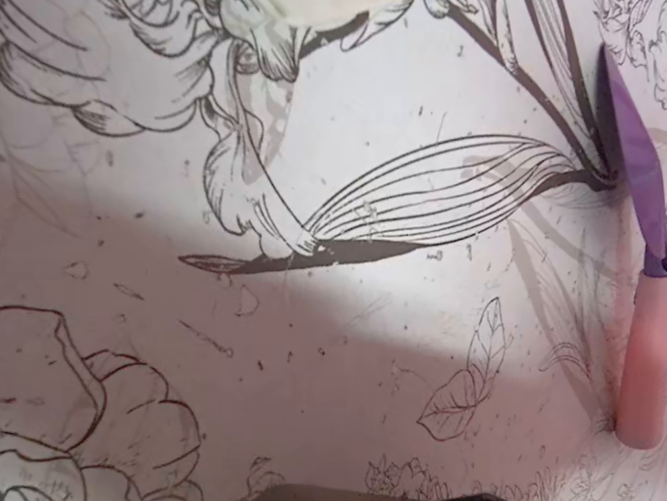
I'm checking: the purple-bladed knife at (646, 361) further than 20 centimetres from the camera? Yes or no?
yes
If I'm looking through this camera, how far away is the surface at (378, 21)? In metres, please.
0.210 metres or so.
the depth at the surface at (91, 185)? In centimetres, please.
That's 14.6 centimetres.
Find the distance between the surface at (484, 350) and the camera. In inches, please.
10.6 inches, roughly.
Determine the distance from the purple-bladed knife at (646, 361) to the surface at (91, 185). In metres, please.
Somewhere around 0.320 metres.
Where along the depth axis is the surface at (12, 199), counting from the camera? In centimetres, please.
Around 13.4 centimetres.
